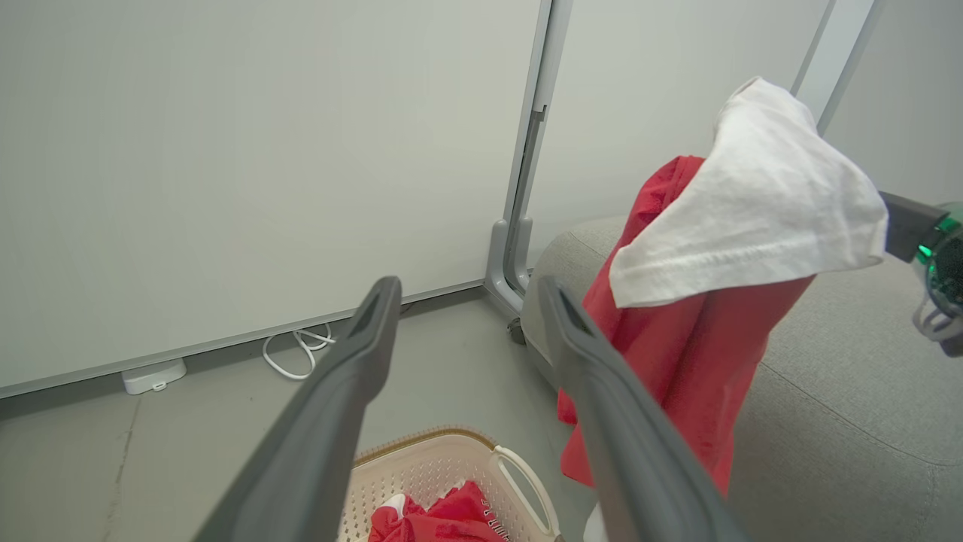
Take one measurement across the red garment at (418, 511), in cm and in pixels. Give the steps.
True span: about 14.7 cm
Opposite edges: (375, 511), (492, 511)
Span in pixels = 492 - 375 = 117 px
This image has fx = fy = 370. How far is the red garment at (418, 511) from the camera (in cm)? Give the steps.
Depth = focal length * true span / span in pixels = 370 * 14.7 / 117 = 46.5 cm
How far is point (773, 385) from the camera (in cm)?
36.1
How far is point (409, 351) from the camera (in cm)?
79.2
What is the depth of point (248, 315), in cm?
65.6
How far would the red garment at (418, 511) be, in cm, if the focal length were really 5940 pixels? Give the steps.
Depth = focal length * true span / span in pixels = 5940 * 14.7 / 117 = 746.3 cm
